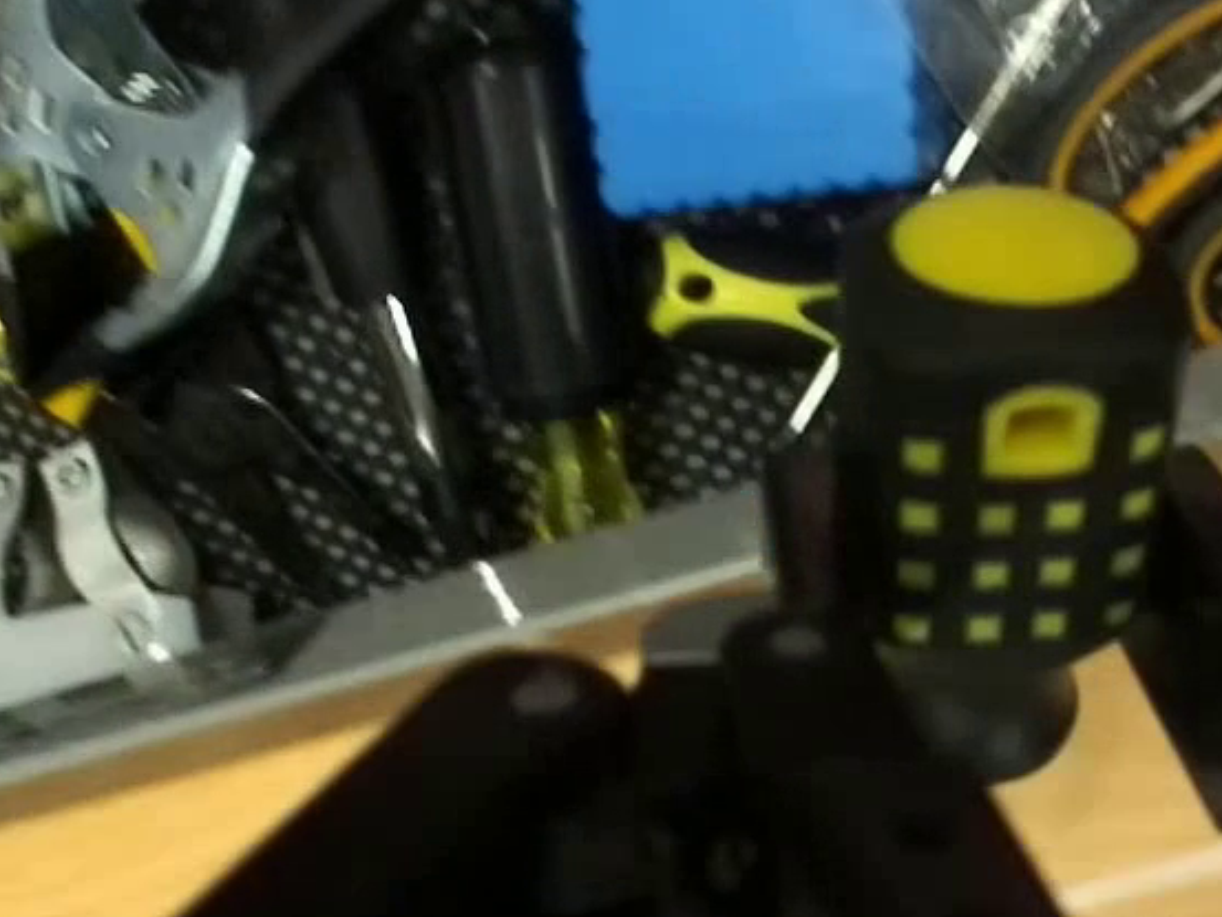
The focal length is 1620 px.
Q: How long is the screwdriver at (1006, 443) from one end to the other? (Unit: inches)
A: about 1.8 in
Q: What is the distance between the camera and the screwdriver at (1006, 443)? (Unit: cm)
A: about 14.2 cm
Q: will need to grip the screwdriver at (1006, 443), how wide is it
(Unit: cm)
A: about 2.9 cm
